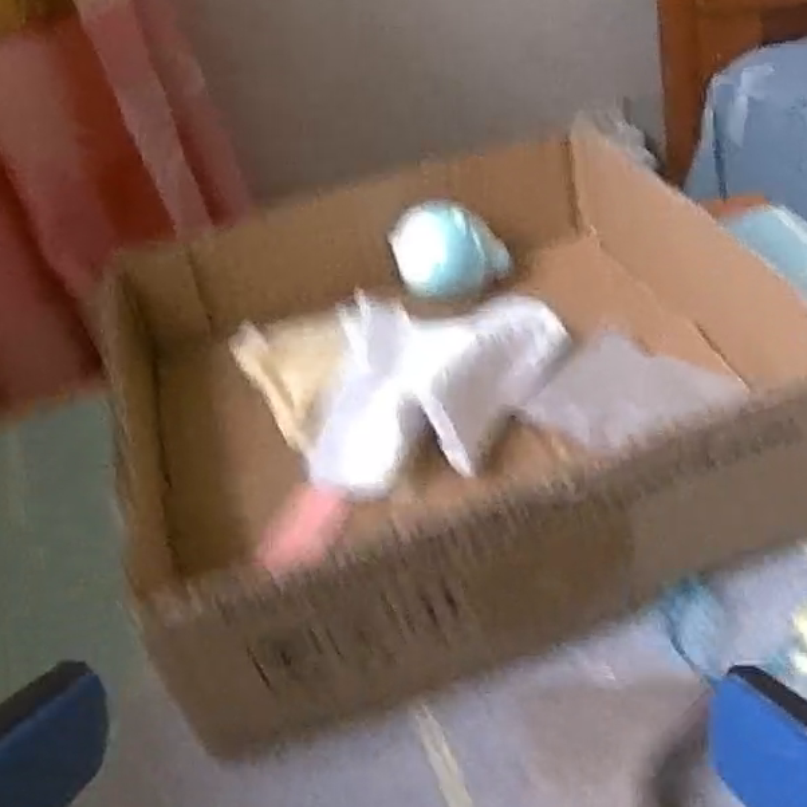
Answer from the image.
The width of the pale blue round toy at <447, 255> is 2 inches.
The distance between the camera and the pale blue round toy at <447, 255> comes out to 19 inches.
